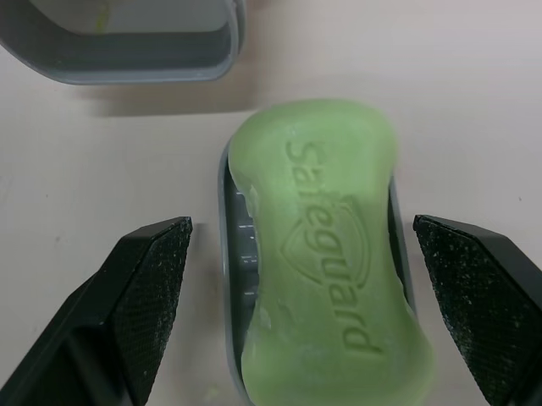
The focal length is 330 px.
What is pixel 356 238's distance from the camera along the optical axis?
80mm

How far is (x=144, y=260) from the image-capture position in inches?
2.70

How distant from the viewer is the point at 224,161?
0.360 feet

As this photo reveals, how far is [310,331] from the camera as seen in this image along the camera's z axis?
0.251 feet

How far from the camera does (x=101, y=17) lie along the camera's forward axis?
0.105m

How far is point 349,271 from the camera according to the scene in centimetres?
7.9

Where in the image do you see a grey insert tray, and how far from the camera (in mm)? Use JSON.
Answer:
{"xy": [238, 255], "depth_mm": 100}

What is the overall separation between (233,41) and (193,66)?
0.050 feet

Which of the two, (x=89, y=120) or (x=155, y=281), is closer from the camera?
(x=155, y=281)

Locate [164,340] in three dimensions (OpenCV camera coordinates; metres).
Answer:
(-0.027, 0.034, 0.080)

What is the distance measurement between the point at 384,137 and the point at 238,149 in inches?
1.63

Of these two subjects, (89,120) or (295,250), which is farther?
(89,120)

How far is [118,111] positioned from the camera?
0.121 meters

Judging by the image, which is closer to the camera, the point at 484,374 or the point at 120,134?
the point at 484,374

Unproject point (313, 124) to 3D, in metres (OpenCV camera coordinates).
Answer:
(0.011, -0.022, 0.091)

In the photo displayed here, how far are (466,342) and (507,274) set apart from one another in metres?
0.023

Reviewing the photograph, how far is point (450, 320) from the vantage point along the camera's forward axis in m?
0.085

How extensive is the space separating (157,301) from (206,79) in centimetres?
6.6
